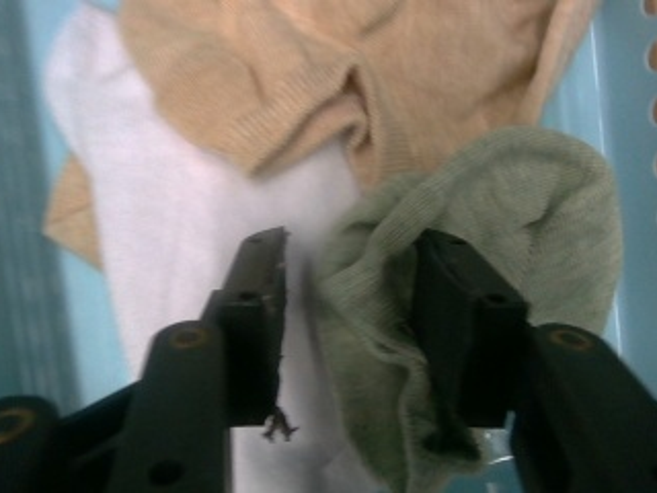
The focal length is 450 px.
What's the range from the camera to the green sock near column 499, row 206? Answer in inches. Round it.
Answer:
approx. 4 in
